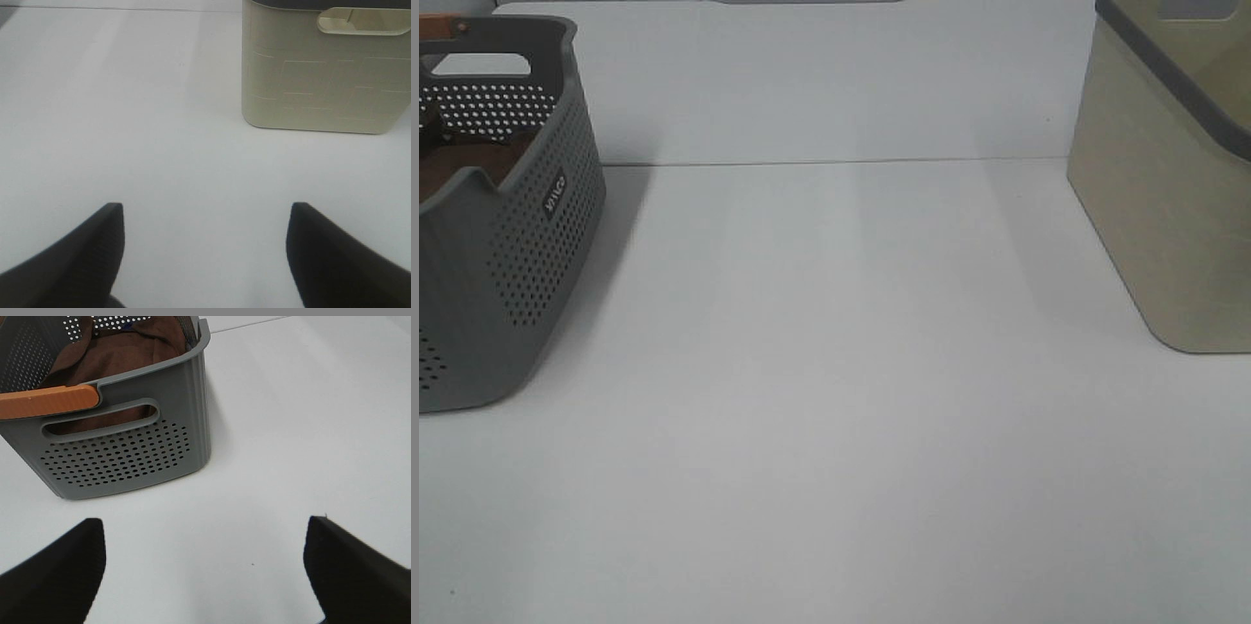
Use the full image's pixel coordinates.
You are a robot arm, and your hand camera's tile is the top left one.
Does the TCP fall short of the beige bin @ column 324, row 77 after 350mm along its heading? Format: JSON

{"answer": false}

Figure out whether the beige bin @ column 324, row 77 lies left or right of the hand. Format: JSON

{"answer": "right"}

